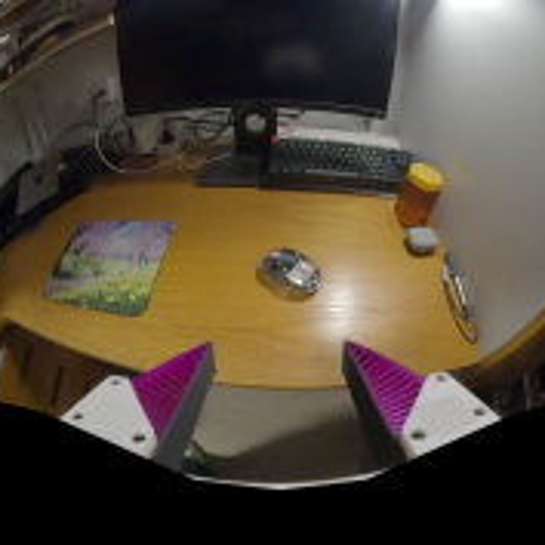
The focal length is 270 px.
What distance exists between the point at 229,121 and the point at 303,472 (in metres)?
1.25

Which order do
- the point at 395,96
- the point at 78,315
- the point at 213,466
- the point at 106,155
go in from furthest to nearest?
the point at 213,466 → the point at 106,155 → the point at 395,96 → the point at 78,315

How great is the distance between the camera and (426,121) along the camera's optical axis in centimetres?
47.8

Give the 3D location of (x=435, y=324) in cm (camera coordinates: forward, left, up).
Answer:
(38.0, -26.6, -9.3)

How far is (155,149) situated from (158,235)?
0.34 metres

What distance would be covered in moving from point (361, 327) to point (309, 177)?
0.33 meters

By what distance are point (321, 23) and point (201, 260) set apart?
0.48 m

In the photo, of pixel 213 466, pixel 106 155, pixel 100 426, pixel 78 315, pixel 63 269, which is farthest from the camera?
pixel 213 466

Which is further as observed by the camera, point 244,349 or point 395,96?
point 395,96

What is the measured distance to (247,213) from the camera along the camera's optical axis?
528 mm

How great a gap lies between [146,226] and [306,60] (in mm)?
451

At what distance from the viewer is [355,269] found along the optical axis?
1.471 feet

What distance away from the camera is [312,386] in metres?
0.33

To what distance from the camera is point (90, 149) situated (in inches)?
27.42

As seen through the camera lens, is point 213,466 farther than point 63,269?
Yes

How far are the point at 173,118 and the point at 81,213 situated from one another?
34.8 centimetres

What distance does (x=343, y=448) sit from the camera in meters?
0.93

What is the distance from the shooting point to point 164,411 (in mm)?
90

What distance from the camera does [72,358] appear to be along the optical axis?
691 mm

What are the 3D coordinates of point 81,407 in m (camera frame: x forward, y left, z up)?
(0.076, 0.077, -0.058)

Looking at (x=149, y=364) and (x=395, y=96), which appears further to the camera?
(x=395, y=96)

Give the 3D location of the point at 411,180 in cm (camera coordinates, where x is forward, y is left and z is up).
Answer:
(45.2, -27.0, 17.4)

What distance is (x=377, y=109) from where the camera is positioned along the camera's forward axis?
1.420ft
